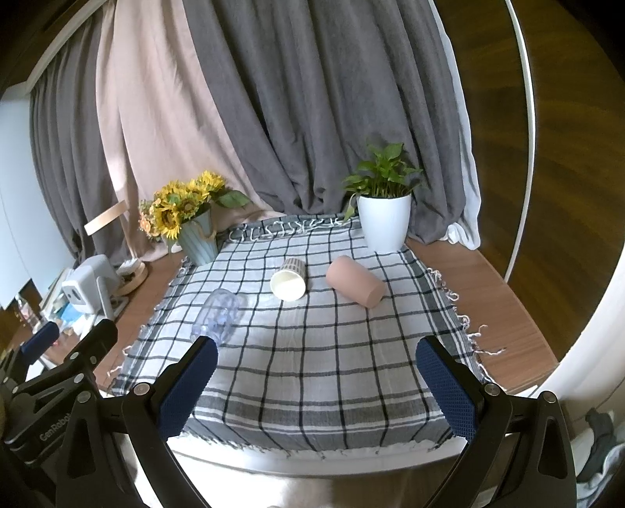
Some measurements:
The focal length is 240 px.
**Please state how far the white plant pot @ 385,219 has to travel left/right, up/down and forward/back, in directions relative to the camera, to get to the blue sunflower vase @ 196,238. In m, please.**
left: 0.512, down: 0.029, forward: 0.098

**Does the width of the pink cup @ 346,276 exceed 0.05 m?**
Yes

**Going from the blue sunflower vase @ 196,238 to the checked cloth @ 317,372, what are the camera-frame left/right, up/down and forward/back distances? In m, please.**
right: 0.352, down: 0.249, back: 0.286

